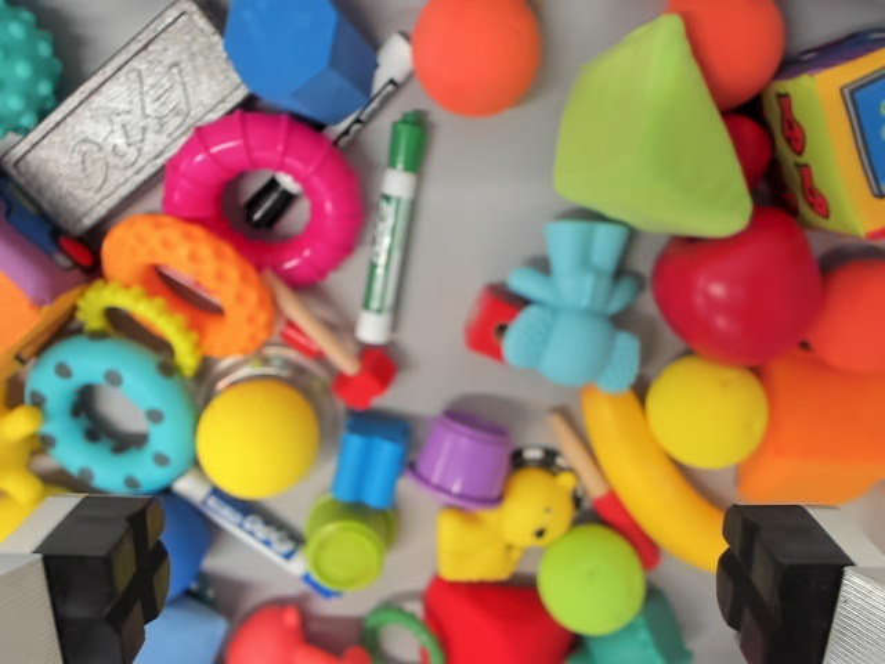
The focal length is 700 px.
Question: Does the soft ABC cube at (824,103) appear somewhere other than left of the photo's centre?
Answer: yes

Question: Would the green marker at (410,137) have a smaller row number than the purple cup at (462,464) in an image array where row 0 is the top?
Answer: yes

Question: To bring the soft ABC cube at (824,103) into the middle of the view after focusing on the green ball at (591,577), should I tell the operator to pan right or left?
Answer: right

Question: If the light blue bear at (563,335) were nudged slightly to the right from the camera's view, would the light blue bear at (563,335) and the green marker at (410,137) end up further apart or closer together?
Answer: further apart

